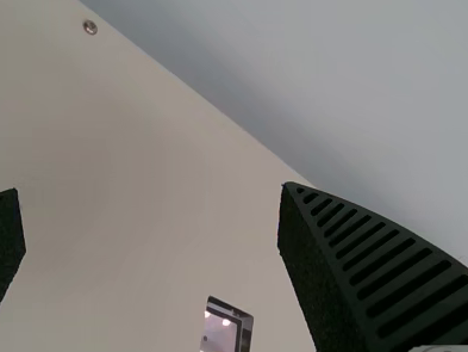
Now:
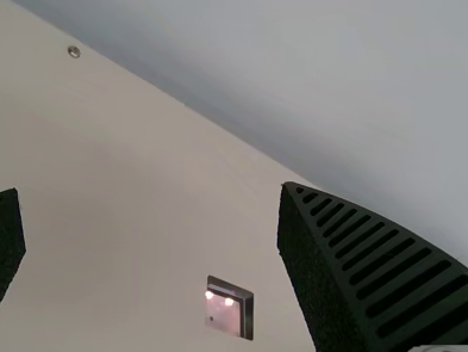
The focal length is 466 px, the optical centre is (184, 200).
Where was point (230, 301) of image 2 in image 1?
[227, 322]
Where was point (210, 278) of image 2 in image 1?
[210, 298]
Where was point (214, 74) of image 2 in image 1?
[241, 68]
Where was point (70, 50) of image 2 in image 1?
[86, 25]
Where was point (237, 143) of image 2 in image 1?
[255, 146]
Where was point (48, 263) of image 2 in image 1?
[35, 274]
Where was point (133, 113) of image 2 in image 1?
[148, 105]
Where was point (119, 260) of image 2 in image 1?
[115, 274]
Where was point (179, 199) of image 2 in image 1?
[186, 207]
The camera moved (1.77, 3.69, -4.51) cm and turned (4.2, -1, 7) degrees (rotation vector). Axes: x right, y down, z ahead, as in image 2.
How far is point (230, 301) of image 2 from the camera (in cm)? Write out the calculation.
Match in image 1: (227, 322)
Lens distortion: small
Corrected for the turn = (227, 322) rotated by (-4.2, 1, -7) degrees = (253, 353)
Shift in y = 353 - 301 = 52 px
Pixels from centre = 353 - 200 = 153 px
Depth = (focal length · move down - pixels from centre · move ahead) / shift = (466 · 3.69 - 153 · (-4.51)) / 52 = (1719.54 - (-690.03)) / 52 = 2409.57 / 52 = 46.3 cm
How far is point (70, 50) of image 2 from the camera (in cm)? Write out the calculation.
Match in image 1: (86, 25)
Lens distortion: small
Corrected for the turn = (86, 25) rotated by (-4.2, 1, -7) degrees = (79, 76)
Shift in y = 76 - 50 = 26 px
Pixels from centre = 76 - 200 = -124 px
Depth = (focal length · move down - pixels from centre · move ahead) / shift = (466 · 3.69 - (-124) · (-4.51)) / 26 = (1719.54 - 559.24) / 26 = 1160.3 / 26 = 44.6 cm
